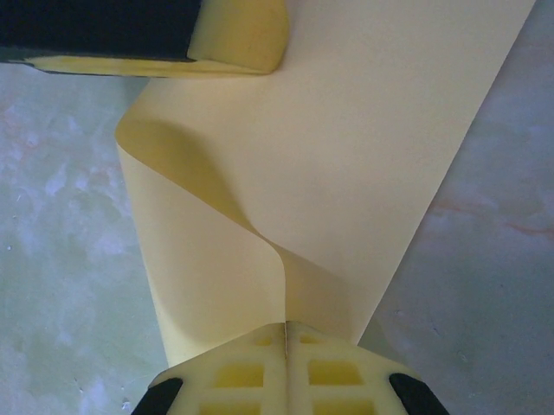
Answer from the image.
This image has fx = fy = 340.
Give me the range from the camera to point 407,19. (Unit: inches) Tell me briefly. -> The distance from the camera to point 407,19 is 3.5 in.
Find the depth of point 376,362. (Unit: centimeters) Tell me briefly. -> Point 376,362 has a depth from the camera of 6.8 cm.
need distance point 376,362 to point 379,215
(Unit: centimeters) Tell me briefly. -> From point 376,362 to point 379,215 it is 3.8 cm.
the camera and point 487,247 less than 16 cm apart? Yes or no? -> yes
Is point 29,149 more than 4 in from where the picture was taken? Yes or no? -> yes
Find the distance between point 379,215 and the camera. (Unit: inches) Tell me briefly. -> The depth of point 379,215 is 3.6 in.
